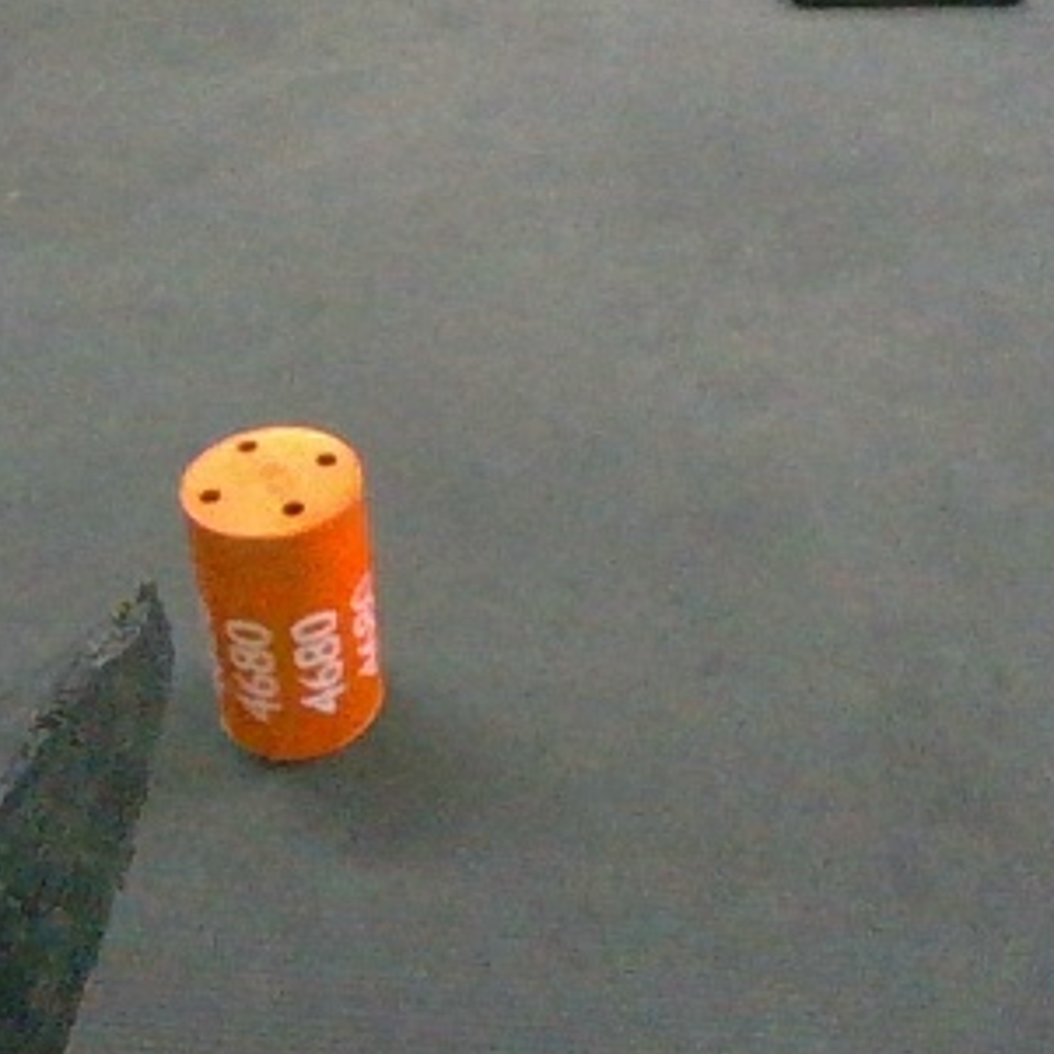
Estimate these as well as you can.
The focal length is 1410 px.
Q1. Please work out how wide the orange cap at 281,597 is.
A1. Roughly 4.3 centimeters.

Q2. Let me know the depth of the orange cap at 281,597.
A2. I'd say 34.5 centimeters.

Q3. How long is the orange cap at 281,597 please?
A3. It's 9.0 centimeters long.

